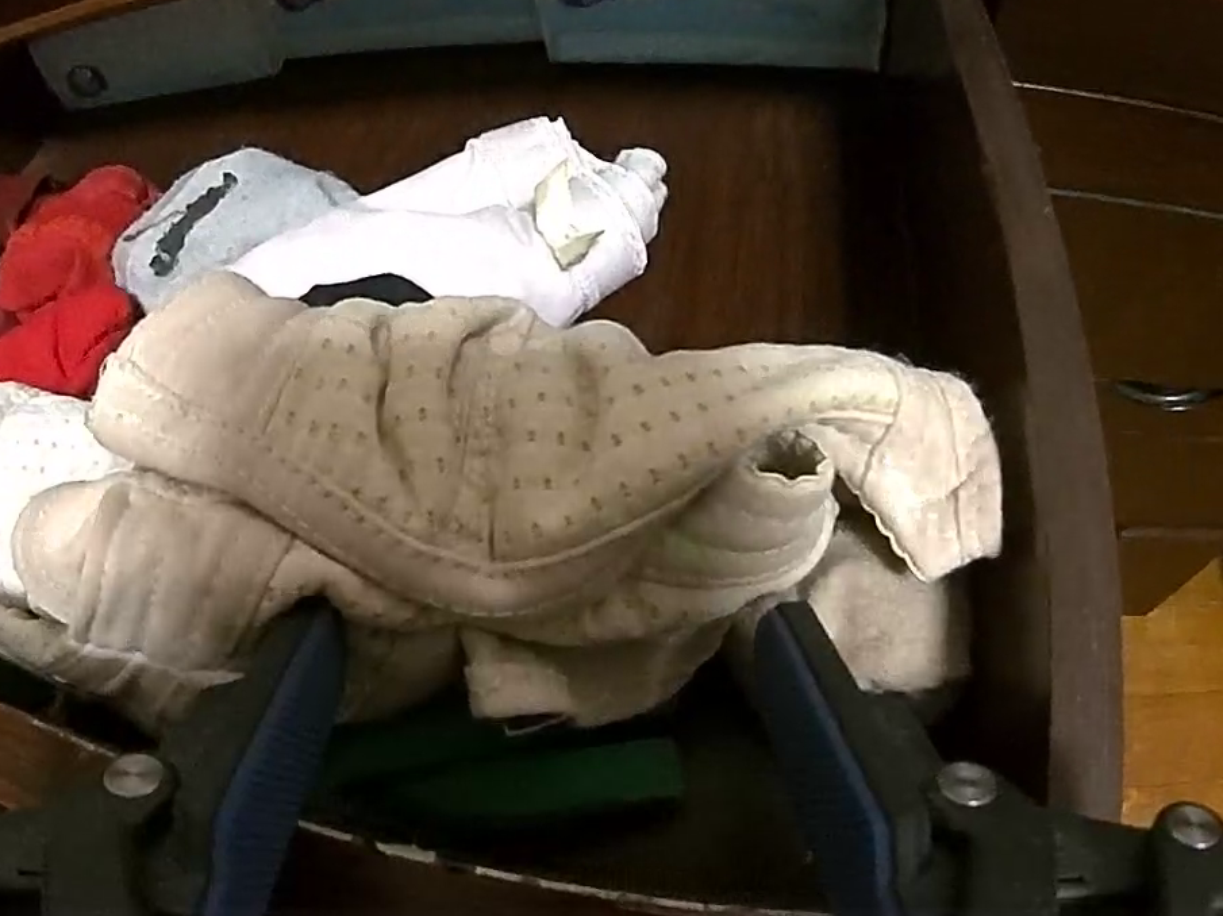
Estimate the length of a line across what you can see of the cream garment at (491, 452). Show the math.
Actual span ≈ 6.4 cm
Edge pixels: (490, 715), (492, 298)
Span in pixels = √((492 - 490)² + (715 - 298)²) = 417 px
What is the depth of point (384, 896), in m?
0.087
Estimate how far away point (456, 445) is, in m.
0.120
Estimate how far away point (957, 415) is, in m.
0.118
